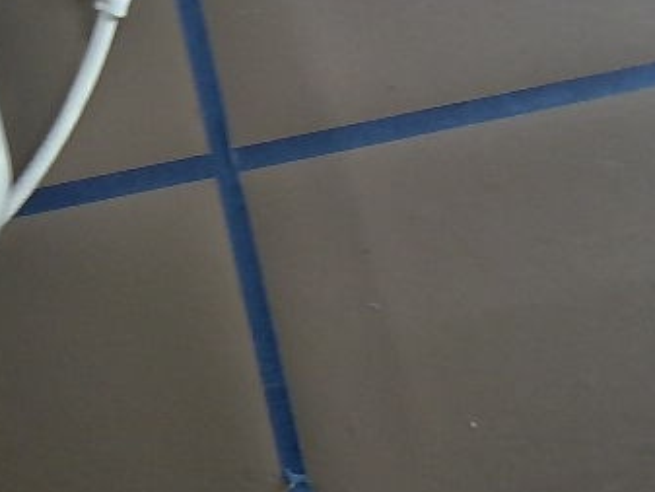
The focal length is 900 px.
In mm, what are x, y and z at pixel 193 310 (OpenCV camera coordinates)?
(-55, 26, 373)

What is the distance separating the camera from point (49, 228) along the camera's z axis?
0.373 m

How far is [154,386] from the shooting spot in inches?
14.71

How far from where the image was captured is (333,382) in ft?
1.224

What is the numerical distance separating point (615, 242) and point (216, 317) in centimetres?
16.8

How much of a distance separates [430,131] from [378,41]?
4.2cm

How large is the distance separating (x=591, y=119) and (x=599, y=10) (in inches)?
1.76

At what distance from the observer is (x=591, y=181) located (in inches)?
14.60

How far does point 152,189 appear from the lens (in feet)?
1.221

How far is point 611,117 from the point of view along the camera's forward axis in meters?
0.370

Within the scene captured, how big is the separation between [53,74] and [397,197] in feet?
0.484

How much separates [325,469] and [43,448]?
0.381 feet

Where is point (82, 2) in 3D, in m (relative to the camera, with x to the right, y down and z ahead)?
(-0.098, -0.098, 0.370)

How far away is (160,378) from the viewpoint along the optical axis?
14.71 inches

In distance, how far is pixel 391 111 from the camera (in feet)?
1.217

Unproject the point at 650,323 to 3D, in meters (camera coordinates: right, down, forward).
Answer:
(0.134, 0.032, 0.372)

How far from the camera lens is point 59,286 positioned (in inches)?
14.69

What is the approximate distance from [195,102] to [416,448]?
0.169 meters
